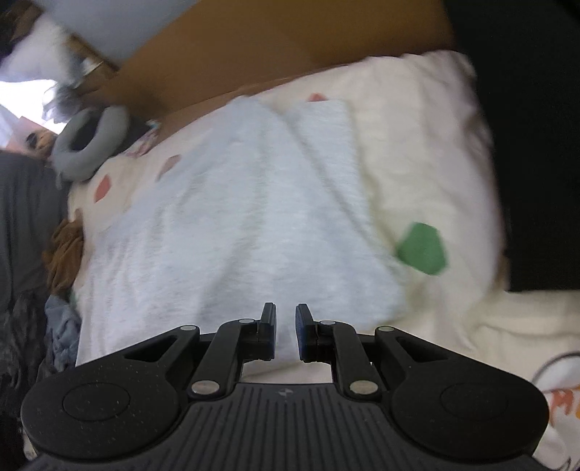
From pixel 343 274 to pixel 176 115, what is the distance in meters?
0.672

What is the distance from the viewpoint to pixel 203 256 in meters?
0.305

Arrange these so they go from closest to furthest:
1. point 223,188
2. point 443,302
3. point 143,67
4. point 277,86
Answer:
point 443,302 → point 223,188 → point 277,86 → point 143,67

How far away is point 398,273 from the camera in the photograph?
0.193 m

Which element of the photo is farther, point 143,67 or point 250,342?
point 143,67

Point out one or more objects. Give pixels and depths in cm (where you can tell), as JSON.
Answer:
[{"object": "grey ring cushion", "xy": [90, 141]}, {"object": "cream sheet", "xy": [417, 152], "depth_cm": 22.2}]

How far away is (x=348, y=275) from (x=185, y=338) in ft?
0.509

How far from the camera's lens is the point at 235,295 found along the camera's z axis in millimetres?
263

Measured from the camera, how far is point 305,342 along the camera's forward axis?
94 mm

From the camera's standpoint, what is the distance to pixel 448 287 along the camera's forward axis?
6.57 inches

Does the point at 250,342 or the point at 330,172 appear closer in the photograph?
the point at 250,342

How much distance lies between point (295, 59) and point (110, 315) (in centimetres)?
55.2

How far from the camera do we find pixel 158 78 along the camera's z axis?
1.720 ft

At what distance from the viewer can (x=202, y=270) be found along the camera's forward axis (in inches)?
11.67

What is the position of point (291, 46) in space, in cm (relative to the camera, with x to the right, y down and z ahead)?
(0.6, -33.0, 35.6)

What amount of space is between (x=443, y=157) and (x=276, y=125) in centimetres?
20.8

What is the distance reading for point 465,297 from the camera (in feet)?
0.511

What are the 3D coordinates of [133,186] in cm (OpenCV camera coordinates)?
(-35.1, -13.9, 53.2)
